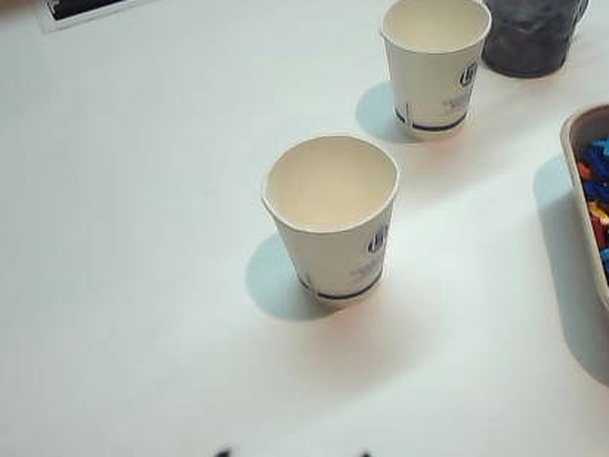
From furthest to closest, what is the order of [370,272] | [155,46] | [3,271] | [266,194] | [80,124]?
[155,46] > [80,124] > [3,271] > [370,272] > [266,194]

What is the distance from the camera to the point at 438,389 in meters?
0.37

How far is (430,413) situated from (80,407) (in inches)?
7.67

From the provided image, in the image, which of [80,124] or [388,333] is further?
[80,124]

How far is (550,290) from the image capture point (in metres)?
0.40

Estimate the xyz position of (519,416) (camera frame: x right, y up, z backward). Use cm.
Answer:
(11.5, -10.1, -35.5)

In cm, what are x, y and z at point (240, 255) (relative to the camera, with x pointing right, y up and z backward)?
(-4.2, -1.7, -44.6)

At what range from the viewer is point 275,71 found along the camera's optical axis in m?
0.57

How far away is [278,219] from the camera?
1.151 feet

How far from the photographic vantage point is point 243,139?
516mm

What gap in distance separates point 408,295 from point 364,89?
20.2cm

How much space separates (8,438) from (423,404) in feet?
0.74

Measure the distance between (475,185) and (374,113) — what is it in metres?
0.11

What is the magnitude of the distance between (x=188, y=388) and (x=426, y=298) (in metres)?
0.15

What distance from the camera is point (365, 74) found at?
551mm

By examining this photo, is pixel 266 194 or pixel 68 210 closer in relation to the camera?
pixel 266 194

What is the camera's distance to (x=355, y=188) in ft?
1.33

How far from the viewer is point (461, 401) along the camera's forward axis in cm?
36.5

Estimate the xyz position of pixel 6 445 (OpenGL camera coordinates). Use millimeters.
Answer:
(-160, -117, -382)

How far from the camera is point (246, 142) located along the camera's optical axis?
51.5cm

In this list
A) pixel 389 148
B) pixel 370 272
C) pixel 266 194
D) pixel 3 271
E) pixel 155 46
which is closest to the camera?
pixel 266 194

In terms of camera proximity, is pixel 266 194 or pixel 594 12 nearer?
pixel 266 194

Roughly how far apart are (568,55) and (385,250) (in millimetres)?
274
